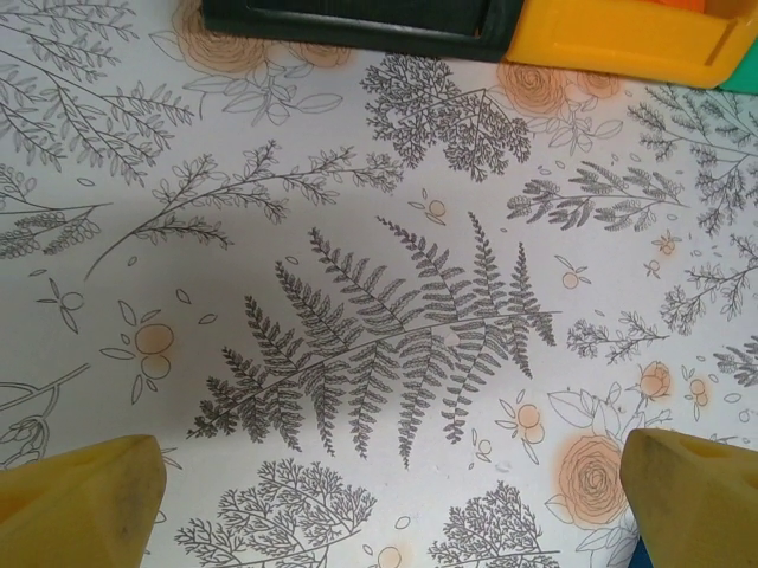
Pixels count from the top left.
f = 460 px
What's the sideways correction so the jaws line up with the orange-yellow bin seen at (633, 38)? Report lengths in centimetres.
The lateral offset of the orange-yellow bin seen at (633, 38) from the gripper fingertips is 10.7 centimetres right.
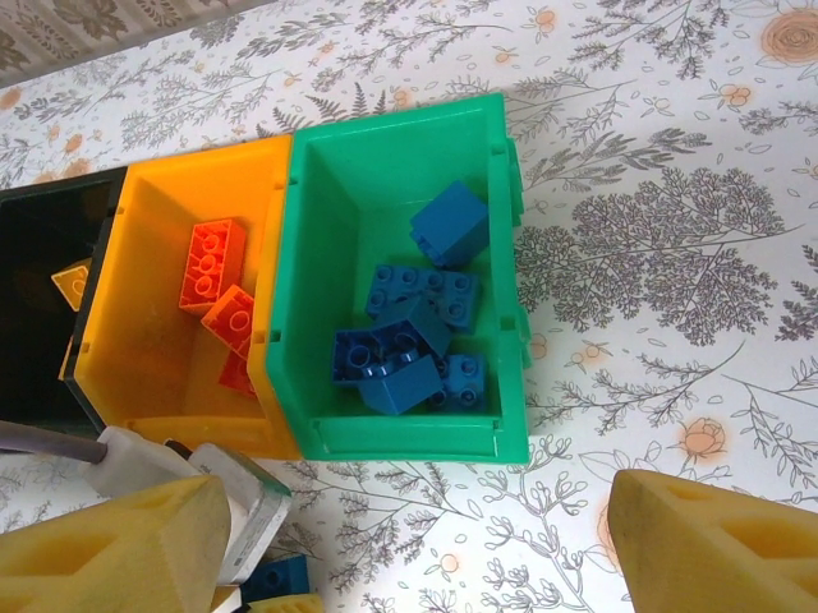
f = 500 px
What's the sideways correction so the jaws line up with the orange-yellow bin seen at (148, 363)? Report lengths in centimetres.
The lateral offset of the orange-yellow bin seen at (148, 363) from the gripper fingertips is 16.5 centimetres left.
